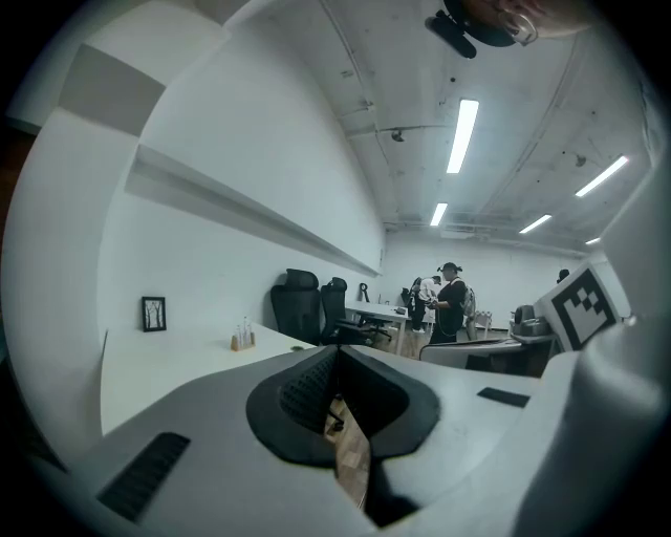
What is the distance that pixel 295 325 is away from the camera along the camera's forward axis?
1.173m

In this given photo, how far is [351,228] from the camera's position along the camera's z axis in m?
2.150

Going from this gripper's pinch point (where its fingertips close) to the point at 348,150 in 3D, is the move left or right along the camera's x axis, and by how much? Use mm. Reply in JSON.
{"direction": "right", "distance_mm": 144}

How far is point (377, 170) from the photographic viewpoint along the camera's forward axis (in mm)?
2594

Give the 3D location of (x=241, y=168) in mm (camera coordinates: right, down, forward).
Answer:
(-499, -522, 665)

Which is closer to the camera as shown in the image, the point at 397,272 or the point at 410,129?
the point at 410,129

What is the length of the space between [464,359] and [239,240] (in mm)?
1083

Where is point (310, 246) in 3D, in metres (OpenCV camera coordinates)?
(-0.276, -0.221, 1.588)

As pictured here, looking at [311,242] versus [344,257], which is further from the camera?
[344,257]

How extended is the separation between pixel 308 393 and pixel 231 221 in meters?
1.018

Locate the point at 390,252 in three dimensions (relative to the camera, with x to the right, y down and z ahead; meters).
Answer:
(1.611, -0.503, 4.691)

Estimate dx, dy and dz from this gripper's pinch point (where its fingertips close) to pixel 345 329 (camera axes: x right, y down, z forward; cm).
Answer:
(5.7, 47.6, 120.0)

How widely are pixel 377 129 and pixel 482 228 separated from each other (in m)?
4.170

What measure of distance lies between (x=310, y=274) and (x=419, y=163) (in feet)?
8.858

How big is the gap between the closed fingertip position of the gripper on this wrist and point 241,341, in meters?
0.658

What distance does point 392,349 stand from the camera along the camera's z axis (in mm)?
2484

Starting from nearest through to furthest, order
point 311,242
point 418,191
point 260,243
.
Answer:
point 260,243, point 311,242, point 418,191

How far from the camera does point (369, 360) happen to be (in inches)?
3.36

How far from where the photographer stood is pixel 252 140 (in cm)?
67.8

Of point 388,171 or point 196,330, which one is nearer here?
point 196,330

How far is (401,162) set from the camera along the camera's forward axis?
2356 mm

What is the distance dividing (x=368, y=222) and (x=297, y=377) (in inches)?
122.29

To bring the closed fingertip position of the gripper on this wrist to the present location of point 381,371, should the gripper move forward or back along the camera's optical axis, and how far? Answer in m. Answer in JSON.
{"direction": "back", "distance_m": 0.039}

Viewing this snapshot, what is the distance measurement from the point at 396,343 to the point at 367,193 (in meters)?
2.947

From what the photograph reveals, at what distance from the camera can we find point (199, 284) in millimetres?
666

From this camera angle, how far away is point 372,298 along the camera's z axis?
12.897 ft

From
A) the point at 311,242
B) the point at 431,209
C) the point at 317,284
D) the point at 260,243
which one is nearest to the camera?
the point at 260,243
